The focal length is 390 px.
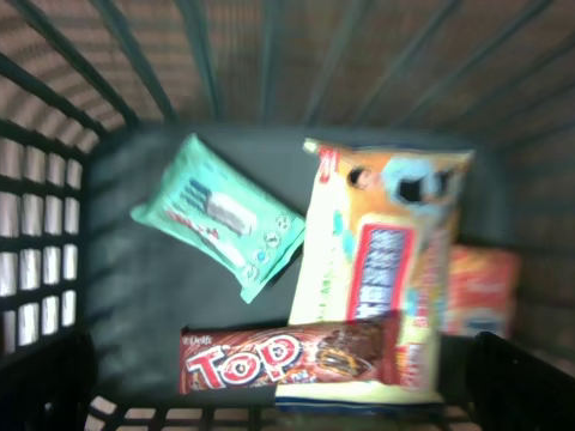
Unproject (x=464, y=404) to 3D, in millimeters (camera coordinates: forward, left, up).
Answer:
(322, -146, -156)

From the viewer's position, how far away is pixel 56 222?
273 mm

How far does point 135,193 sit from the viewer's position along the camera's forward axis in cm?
32.0

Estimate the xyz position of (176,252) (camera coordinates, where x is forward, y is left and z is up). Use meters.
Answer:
(0.323, 0.093, -0.031)

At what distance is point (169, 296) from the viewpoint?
1.056 ft

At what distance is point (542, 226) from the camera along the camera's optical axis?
0.30 metres

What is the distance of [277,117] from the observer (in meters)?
0.31

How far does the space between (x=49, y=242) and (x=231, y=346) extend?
0.504 feet

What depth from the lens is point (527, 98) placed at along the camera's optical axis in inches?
10.16

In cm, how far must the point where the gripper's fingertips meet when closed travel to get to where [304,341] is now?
21.2

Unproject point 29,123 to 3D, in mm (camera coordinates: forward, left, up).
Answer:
(232, 158, 56)

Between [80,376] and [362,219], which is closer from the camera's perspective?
[80,376]

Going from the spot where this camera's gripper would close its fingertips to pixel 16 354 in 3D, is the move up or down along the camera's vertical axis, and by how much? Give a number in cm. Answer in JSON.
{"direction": "down", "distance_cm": 5.3}

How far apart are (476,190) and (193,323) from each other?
26.9 centimetres

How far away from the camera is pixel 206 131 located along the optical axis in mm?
321

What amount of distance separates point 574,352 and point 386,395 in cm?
13.6

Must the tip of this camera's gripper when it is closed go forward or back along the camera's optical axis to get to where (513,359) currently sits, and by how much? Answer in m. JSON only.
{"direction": "back", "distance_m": 0.017}

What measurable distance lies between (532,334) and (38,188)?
0.38 m

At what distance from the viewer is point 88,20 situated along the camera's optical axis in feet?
0.57

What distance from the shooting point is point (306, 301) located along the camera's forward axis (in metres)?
0.31

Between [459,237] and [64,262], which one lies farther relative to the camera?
[459,237]

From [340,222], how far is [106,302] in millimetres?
202

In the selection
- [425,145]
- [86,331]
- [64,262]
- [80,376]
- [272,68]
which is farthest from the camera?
[425,145]

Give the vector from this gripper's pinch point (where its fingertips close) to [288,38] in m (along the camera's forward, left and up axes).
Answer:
(0.097, -0.003, 0.121)

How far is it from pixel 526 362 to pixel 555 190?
10.60 inches

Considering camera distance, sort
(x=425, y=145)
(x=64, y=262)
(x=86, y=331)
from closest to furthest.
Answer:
(x=64, y=262) < (x=86, y=331) < (x=425, y=145)
